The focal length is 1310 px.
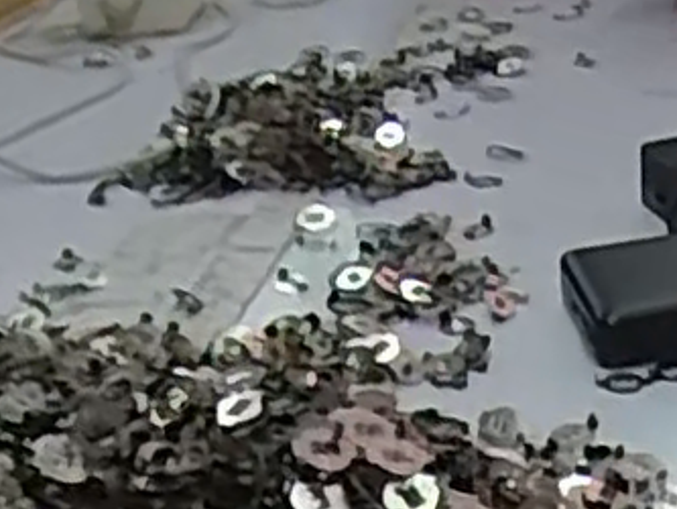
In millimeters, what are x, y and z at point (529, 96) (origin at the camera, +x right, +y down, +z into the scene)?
(125, -103, 852)

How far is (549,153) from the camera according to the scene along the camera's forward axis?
0.759m

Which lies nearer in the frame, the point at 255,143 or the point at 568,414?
the point at 568,414

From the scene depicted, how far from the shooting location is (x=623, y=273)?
562mm

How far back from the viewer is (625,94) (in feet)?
2.777

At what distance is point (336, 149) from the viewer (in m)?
0.793

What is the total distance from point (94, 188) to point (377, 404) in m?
0.320

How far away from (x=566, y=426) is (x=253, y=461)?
0.143m

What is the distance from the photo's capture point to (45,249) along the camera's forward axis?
72.0cm

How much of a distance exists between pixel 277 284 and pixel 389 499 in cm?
25.4

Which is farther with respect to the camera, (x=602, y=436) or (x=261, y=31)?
(x=261, y=31)

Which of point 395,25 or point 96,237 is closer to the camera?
point 96,237

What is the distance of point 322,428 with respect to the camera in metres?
0.416

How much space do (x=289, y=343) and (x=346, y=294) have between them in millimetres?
52

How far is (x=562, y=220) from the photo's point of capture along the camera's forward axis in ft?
2.230

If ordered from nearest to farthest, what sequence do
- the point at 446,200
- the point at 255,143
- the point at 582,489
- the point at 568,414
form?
the point at 582,489, the point at 568,414, the point at 446,200, the point at 255,143

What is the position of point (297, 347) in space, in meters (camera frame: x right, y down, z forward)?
(-0.018, 0.040, 0.578)

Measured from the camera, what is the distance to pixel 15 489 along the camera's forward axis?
0.408 m

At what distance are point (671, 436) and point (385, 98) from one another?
1.462 feet

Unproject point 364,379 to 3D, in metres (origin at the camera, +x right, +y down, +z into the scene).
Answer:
(0.011, 0.052, 0.547)

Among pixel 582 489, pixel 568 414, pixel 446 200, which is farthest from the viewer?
pixel 446 200

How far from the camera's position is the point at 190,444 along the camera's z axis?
421mm

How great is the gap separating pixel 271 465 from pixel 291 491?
1.1 cm
